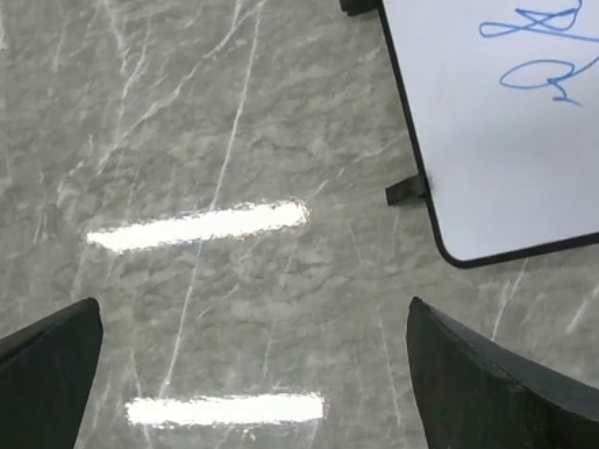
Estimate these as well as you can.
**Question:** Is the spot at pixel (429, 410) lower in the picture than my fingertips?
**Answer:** yes

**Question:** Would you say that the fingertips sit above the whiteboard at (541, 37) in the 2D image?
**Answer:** no

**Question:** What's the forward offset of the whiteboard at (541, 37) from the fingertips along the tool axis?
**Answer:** 19 cm

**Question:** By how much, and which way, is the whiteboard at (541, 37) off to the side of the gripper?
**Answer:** 15 cm right

